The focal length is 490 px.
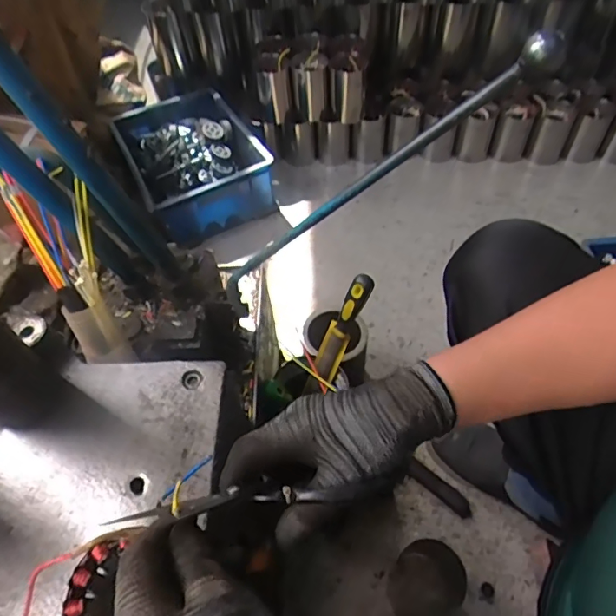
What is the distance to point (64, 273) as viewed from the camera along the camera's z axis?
519 mm

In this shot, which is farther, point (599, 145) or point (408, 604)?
point (599, 145)

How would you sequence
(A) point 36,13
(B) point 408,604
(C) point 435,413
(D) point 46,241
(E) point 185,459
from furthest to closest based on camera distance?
(A) point 36,13 > (B) point 408,604 > (D) point 46,241 > (E) point 185,459 > (C) point 435,413

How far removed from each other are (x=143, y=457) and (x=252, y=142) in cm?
88.6

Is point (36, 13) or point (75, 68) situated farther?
point (75, 68)

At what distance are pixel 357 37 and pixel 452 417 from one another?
110.3cm

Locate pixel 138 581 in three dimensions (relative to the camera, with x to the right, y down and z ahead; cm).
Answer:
(-9.5, 15.4, 27.8)

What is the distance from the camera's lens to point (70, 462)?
16.84 inches

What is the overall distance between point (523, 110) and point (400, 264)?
0.553 metres

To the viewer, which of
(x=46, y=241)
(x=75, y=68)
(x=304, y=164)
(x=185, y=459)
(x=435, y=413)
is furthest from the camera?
(x=304, y=164)

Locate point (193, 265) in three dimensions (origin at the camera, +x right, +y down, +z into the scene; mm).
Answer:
(-153, -57, 658)

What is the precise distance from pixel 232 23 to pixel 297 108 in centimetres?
26.1

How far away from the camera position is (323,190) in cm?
127.3

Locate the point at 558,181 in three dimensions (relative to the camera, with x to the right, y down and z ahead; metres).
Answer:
(0.621, -0.313, 1.226)

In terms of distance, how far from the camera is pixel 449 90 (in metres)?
1.264

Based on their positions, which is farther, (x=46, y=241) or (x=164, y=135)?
(x=164, y=135)

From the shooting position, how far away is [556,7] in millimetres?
1329

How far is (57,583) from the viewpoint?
0.371m

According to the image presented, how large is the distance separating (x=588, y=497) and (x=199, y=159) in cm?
103.7

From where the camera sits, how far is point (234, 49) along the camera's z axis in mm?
1241

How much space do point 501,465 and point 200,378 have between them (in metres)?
0.498

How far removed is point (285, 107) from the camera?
1.193m

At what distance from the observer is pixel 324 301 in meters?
1.060
